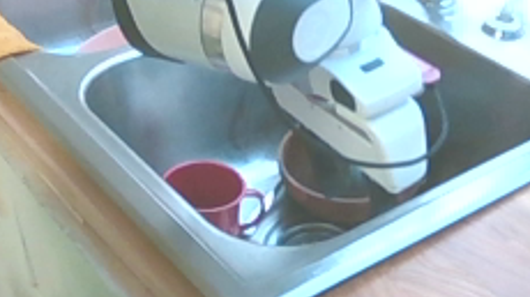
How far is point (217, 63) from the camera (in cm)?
67.5
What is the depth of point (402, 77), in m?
0.73
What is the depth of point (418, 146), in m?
0.76
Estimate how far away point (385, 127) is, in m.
0.73
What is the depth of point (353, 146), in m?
0.80
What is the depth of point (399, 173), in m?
0.76
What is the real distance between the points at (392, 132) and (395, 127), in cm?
0.4
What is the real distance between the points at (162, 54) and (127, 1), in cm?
4.8
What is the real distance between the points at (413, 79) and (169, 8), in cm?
20.3
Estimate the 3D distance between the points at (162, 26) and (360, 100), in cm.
16.3
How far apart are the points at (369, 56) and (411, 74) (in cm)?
3.8
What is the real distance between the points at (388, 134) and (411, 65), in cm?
5.9
